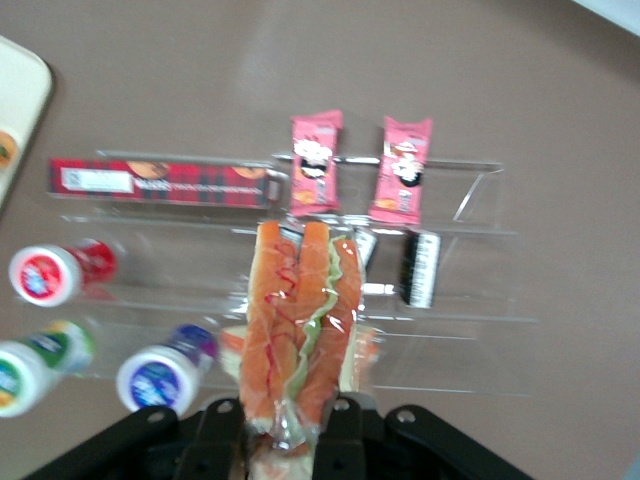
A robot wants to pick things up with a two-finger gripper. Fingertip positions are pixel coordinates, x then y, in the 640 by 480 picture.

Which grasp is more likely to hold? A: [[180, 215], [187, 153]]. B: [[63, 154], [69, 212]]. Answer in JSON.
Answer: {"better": "A", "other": "off_balance"}

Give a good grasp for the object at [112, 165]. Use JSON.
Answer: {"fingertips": [[169, 211], [170, 155]]}

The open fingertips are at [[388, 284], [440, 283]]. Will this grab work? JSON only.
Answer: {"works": true}

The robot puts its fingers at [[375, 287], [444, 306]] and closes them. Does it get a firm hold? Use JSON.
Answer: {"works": true}

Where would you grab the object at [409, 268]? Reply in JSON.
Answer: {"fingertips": [[392, 262], [441, 268]]}

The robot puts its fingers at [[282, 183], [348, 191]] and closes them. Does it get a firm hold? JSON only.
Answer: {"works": false, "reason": "blocked"}

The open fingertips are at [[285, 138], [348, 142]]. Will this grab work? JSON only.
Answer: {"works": true}

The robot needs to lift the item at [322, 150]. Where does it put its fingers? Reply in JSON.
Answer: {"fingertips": [[284, 143], [347, 147]]}

